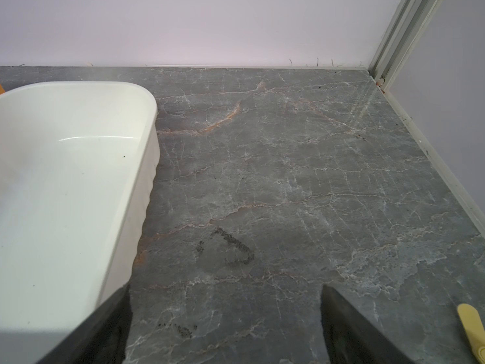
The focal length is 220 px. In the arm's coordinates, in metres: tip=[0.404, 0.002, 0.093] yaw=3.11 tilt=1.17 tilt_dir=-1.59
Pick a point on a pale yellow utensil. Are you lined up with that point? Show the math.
Pale yellow utensil: at (478, 336)
Going straight down, the gripper lands at: (225, 328)
Error right in the picture ≈ 0.167 m
Error up in the picture ≈ -0.007 m
Picture right, in the arm's axes = (cos(yaw), sin(yaw)) = (cos(3.11), sin(3.11)) = (-1.000, 0.032)
Picture up, in the arm's axes = (-sin(yaw), cos(yaw)) = (-0.032, -1.000)
Move = error right · picture right + error up · picture up = 0.167 · (-1.000, 0.032) + (-0.007) · (-0.032, -1.000) = (-0.167, 0.012) m
Goal = tip + move = (0.404, 0.002) + (-0.167, 0.012) = (0.237, 0.014) m
Distance to move = √((-0.167)² + 0.012²) = 0.167 m
Lined up (within 0.02 m)? 0.167 ≥ 0.02, so no
